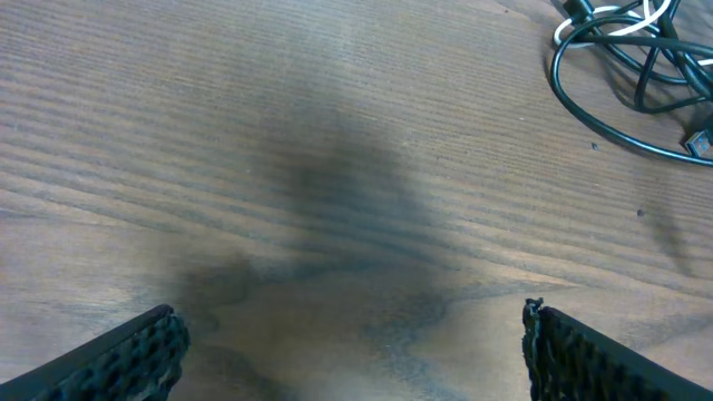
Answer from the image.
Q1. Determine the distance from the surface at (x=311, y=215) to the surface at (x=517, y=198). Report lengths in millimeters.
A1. 112 mm

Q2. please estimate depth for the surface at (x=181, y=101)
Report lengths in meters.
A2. 0.18 m

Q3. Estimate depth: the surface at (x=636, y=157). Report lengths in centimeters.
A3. 22 cm

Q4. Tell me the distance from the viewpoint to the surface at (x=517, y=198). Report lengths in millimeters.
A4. 197 mm

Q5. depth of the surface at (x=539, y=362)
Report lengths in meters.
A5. 0.09 m

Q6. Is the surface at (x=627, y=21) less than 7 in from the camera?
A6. no

